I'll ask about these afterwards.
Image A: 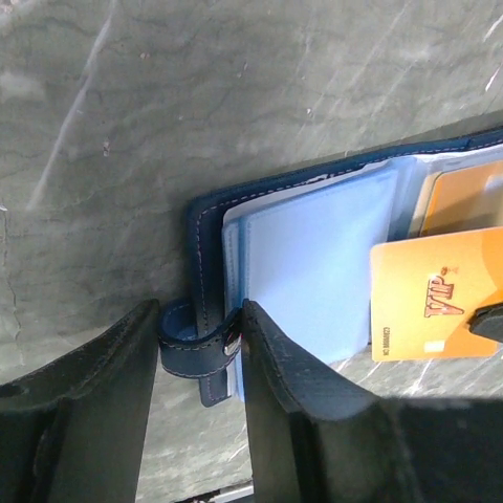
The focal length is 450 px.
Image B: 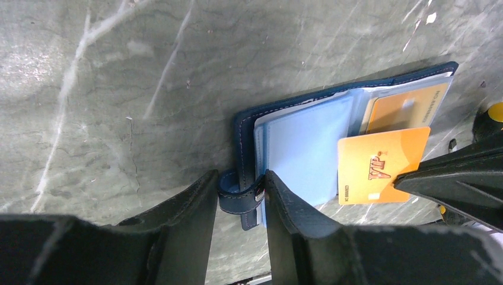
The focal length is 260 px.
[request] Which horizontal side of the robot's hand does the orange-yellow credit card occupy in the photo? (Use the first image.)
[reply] Right
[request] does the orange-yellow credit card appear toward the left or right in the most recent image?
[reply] Right
